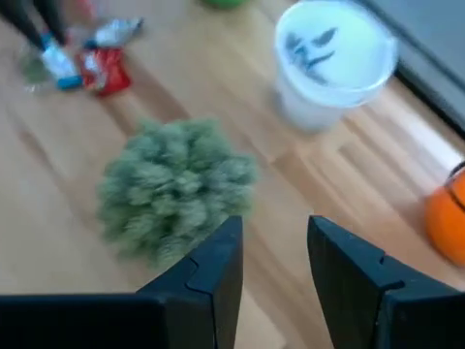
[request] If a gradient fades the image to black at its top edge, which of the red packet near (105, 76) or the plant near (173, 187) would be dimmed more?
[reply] the red packet
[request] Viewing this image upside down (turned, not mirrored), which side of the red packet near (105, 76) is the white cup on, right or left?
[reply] left
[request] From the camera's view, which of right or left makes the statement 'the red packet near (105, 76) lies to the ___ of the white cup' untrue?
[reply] right
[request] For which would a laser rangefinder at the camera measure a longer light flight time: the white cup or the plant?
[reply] the white cup
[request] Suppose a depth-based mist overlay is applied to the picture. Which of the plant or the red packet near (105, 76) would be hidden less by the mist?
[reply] the plant
